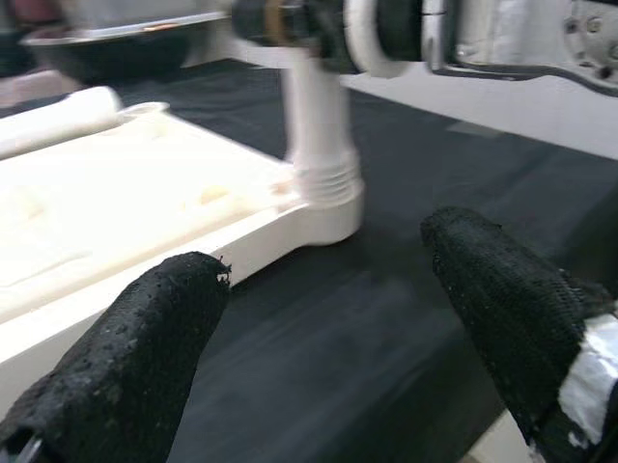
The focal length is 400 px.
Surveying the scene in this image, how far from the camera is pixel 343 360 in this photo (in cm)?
20.3

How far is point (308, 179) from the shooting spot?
10.32 inches

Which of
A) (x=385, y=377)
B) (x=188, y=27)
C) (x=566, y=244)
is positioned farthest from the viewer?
(x=188, y=27)

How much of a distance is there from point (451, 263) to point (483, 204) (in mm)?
259

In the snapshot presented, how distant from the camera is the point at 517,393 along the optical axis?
0.226ft

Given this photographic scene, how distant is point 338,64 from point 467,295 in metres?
0.157

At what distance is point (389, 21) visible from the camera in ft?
0.574

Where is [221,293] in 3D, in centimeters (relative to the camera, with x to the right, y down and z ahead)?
(-2.3, 1.6, 10.0)

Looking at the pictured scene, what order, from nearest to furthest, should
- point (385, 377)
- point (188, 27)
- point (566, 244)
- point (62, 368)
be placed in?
1. point (62, 368)
2. point (385, 377)
3. point (566, 244)
4. point (188, 27)

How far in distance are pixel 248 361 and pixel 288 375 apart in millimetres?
23

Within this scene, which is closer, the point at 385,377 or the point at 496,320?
the point at 496,320

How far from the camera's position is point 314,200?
266 mm

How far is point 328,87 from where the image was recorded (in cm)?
22.8

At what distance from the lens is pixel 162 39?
2.595ft

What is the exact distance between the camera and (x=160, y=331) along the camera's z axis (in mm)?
68

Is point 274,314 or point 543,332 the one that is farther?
point 274,314

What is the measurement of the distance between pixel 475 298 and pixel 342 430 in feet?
0.411

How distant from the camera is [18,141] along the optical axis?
372 mm

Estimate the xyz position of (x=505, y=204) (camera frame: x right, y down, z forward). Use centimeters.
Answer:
(15.8, -2.2, 31.8)

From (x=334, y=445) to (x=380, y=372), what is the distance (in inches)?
1.62

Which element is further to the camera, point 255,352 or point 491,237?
point 255,352

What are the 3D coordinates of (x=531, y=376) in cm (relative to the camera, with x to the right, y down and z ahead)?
(3.7, 2.5, 6.6)
